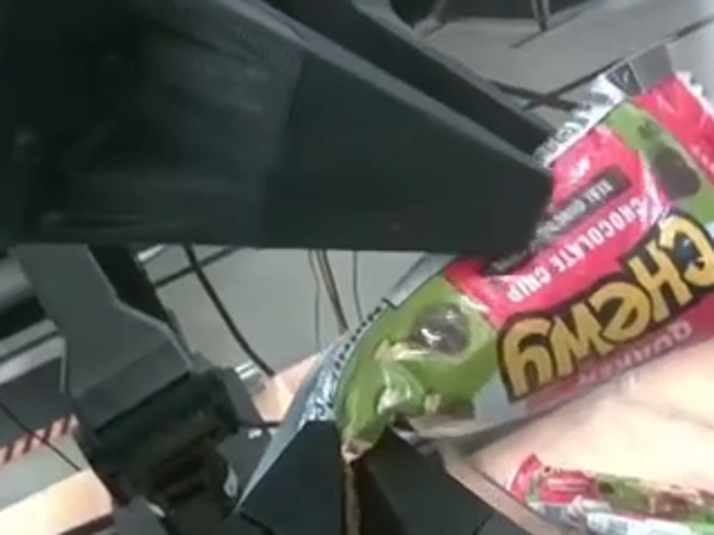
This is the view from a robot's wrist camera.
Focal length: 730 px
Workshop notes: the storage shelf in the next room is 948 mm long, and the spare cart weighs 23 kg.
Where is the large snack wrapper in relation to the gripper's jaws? The large snack wrapper is between the gripper's dark jaws.
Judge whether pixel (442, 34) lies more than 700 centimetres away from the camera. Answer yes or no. No.
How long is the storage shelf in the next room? 948 mm
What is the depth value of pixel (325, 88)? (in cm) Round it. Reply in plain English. Approximately 10 centimetres.
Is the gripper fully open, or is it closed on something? It is closed on a wrapped snack.
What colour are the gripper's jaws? The gripper's jaws are black.
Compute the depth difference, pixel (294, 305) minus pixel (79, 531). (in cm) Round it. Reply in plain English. Close to 181 centimetres.
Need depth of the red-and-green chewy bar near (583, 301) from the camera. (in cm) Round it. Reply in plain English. It's 11 centimetres away.
